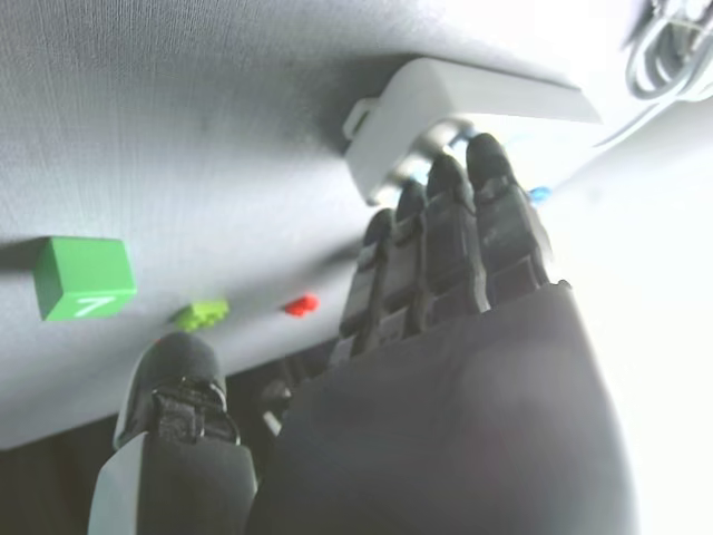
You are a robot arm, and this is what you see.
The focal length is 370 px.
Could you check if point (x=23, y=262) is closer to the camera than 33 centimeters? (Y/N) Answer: Y
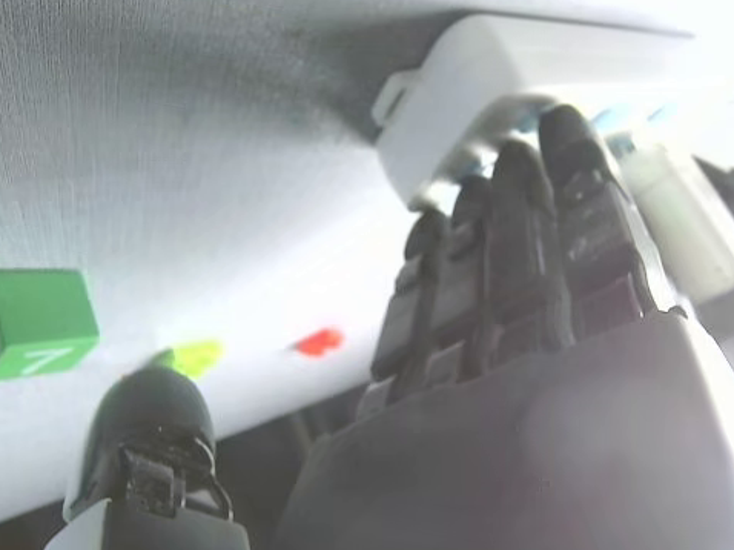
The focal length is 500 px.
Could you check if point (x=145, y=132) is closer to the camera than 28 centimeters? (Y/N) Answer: Y
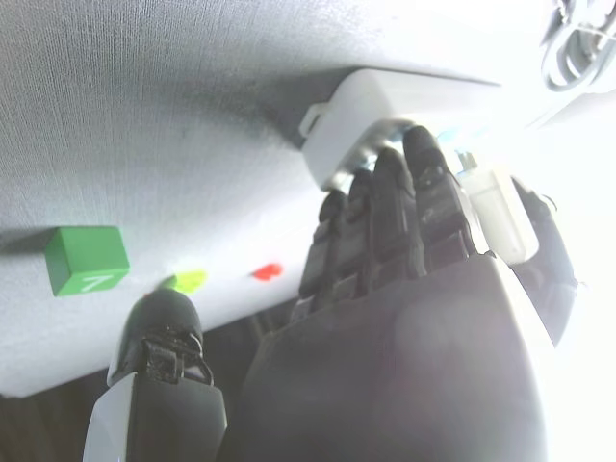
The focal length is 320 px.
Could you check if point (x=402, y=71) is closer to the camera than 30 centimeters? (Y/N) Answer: Y
